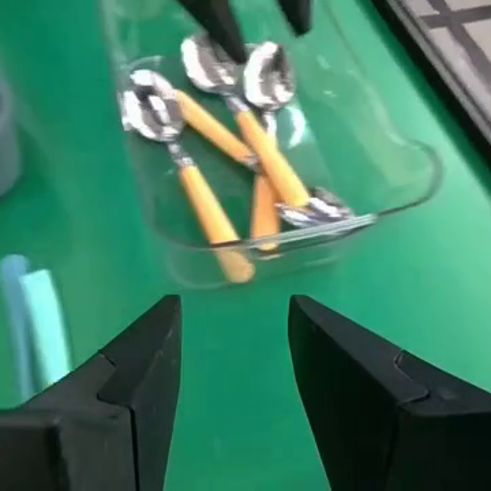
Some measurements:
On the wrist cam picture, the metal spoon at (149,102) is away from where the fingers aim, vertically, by 34 mm up.
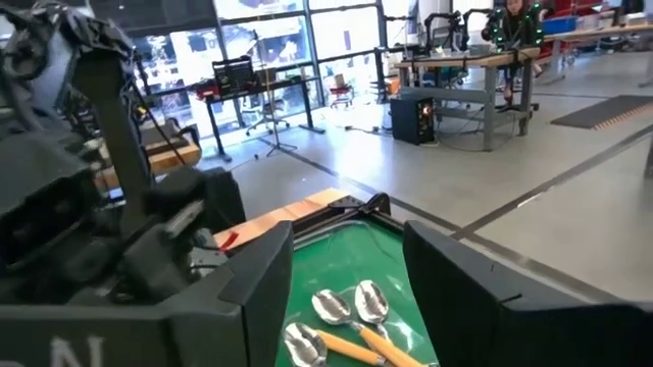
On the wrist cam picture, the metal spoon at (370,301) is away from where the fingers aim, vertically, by 255 mm down.
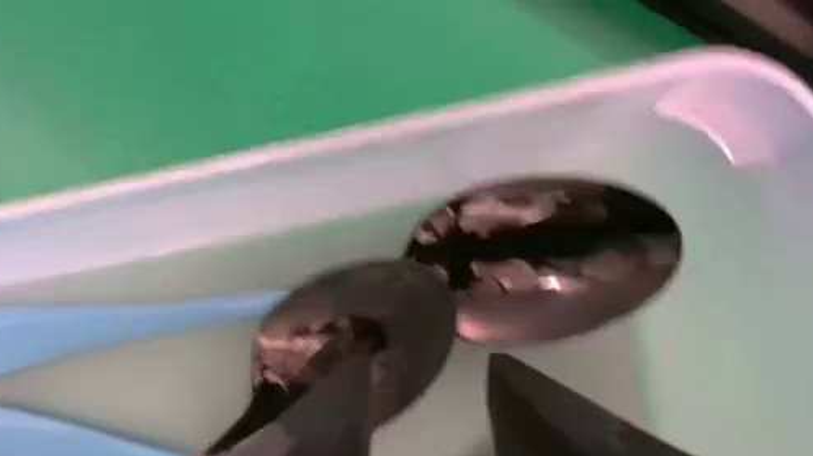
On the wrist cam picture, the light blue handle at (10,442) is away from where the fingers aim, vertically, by 43 mm down.
